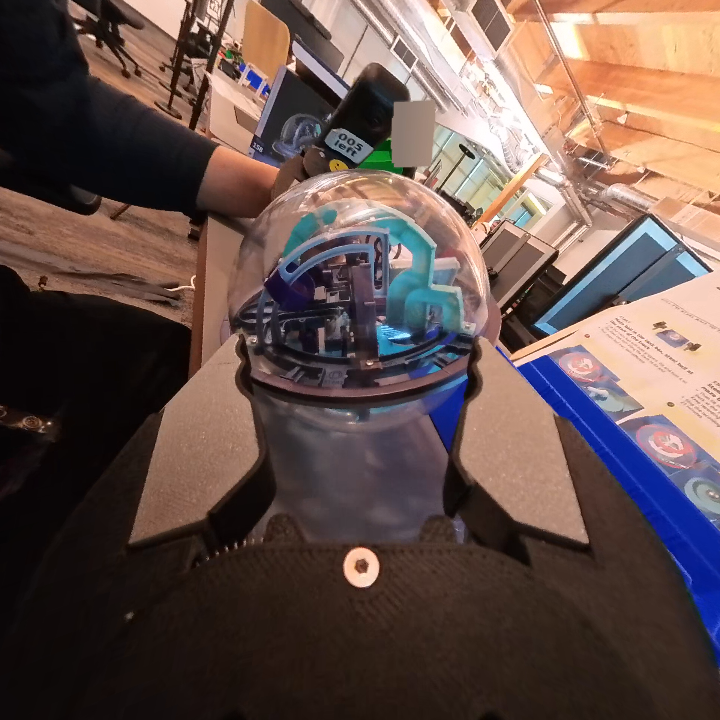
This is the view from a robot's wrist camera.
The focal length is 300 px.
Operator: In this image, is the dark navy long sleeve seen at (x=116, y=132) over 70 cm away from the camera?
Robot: No
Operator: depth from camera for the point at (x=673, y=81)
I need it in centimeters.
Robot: The camera sees the point at (x=673, y=81) at a depth of 346.4 cm.
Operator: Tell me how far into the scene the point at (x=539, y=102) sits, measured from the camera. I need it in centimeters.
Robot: The range from the camera to the point at (x=539, y=102) is 469.4 cm.
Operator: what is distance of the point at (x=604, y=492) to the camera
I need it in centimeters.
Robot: Measured from the camera, the point at (x=604, y=492) is 6.6 cm away.
